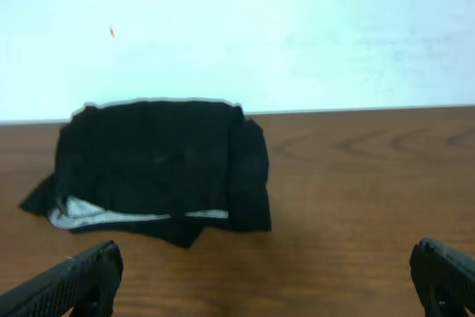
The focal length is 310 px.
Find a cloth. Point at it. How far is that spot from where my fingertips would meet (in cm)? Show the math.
Where the fingertips would meet: at (265, 255), depth ≈ 9.5 cm
Cloth: at (158, 175), depth ≈ 43.4 cm
Ahead = object depth − fingertip depth = 43.4 − 9.5 = 33.9 cm
Right of the fingertips ≈ -15.4 cm
Down from the fingertips ≈ 0.7 cm
Straight-line distance = √(ahead² + right² + down²) = √(33.9² + (-15.4)² + 0.7²) = 37.2 cm
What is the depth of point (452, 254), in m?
0.079
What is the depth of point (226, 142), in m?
0.469
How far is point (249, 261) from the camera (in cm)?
38.3
